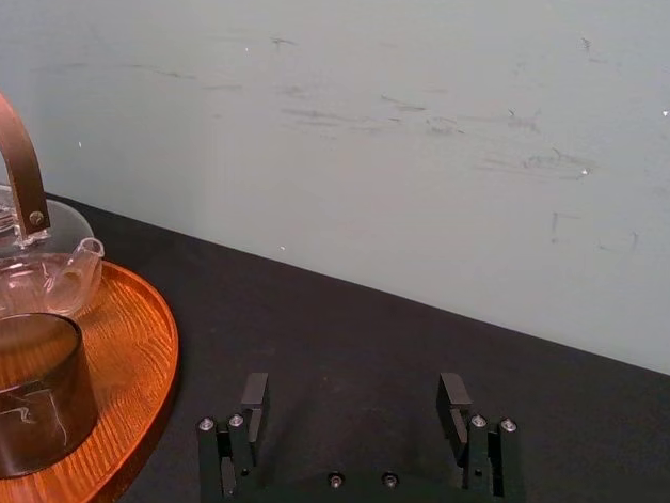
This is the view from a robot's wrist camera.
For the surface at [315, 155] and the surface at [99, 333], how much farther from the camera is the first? 8.2 cm
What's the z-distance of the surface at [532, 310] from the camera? 38.1 cm
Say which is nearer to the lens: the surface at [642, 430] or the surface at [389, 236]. The surface at [642, 430]
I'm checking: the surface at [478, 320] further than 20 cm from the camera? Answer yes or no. Yes
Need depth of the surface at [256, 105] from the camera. 41.2 cm
